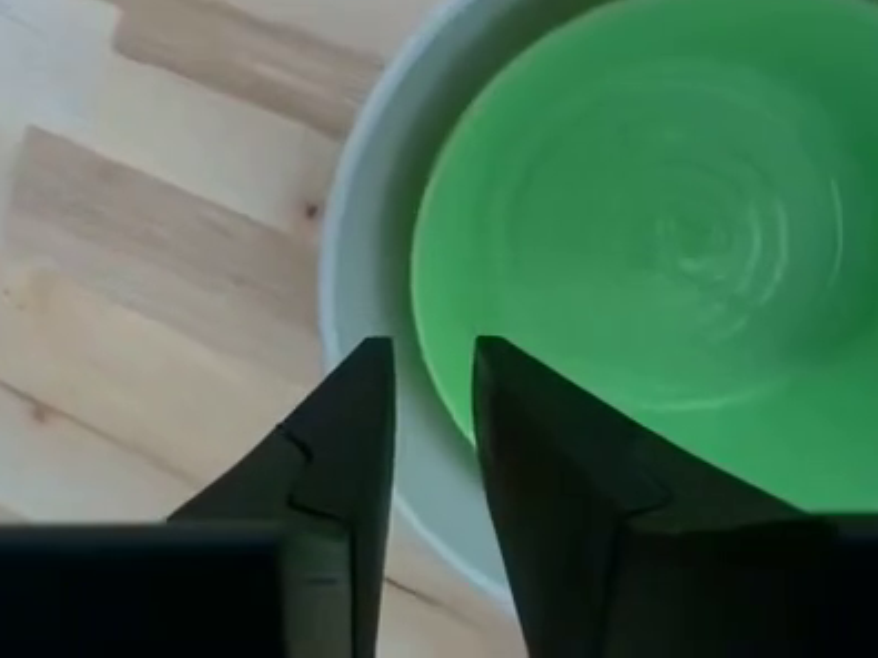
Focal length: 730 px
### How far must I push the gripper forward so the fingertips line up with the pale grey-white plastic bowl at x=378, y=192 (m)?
0.060 m.

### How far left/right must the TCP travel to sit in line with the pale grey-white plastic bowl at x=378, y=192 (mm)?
Left by 10 mm.

